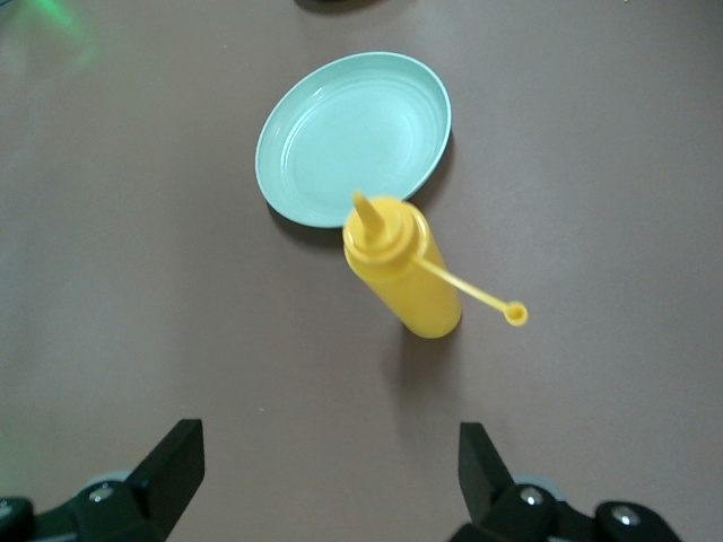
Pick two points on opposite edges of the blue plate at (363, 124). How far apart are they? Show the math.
True span ≈ 19.8 cm
Opposite edges: (258, 178), (448, 96)
Span in the image = √((448 - 258)² + (178 - 96)²) = 207 px
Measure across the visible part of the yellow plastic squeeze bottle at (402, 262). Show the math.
True span ≈ 4.5 cm
Opposite edges: (372, 291), (432, 234)
Span in the image = √((432 - 372)² + (291 - 234)²) = 83 px
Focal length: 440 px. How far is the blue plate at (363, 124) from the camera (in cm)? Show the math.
Distance = focal length × true span / span in the image = 440 × 19.8 / 207 = 42.1 cm
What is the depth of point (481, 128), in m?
0.40
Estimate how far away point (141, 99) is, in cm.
59.6
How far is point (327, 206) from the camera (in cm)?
41.3
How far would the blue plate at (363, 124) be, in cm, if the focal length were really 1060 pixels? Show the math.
Distance = focal length × true span / span in the image = 1060 × 19.8 / 207 = 101.4 cm
